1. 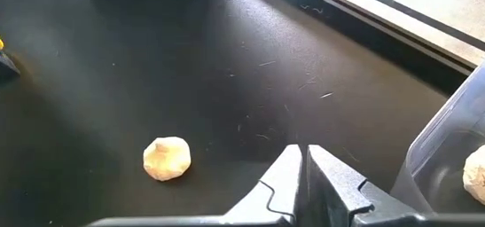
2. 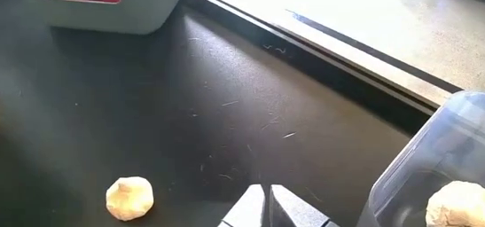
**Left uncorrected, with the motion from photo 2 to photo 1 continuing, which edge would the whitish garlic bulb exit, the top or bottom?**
top

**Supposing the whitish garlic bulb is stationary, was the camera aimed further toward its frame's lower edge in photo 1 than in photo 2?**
yes

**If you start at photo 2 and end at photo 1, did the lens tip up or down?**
down

